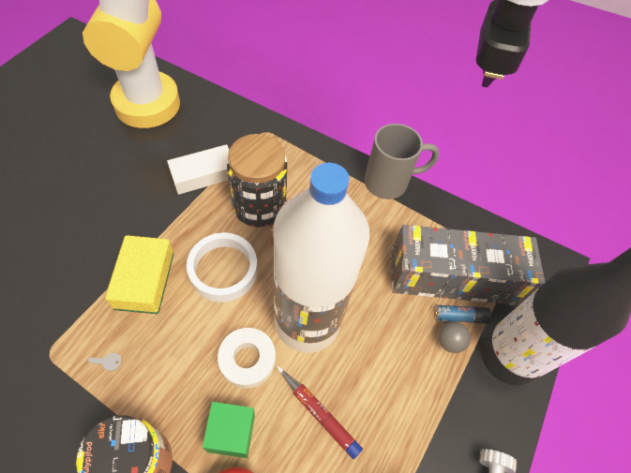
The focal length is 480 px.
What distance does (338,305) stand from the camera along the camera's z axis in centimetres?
49.7

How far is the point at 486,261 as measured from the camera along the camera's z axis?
61.8cm

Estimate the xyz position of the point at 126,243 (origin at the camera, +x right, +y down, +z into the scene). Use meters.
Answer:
(-0.252, 0.009, 0.632)

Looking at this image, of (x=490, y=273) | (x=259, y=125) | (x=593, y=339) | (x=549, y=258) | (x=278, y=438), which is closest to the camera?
(x=593, y=339)

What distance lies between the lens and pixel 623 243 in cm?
183.6

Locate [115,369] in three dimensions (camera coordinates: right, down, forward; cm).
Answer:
(-24.5, 16.3, 58.6)

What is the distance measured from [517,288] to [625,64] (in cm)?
235.0

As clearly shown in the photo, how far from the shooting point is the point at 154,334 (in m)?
0.613

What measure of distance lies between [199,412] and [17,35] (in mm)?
2356

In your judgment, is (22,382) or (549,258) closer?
(22,382)

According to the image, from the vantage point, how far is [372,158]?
69.9 cm

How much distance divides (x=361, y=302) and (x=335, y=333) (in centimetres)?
7.8

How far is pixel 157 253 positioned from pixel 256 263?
13.0 cm

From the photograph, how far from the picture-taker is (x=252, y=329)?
0.607m

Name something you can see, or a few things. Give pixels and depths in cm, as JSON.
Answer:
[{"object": "cube", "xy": [229, 430], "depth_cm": 52.0}, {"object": "jar", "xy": [257, 179], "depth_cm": 60.4}, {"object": "bottle", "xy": [317, 259], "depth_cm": 40.8}]

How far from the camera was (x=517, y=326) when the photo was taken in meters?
0.538

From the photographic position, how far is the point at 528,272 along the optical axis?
24.20 inches

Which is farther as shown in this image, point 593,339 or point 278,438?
point 278,438
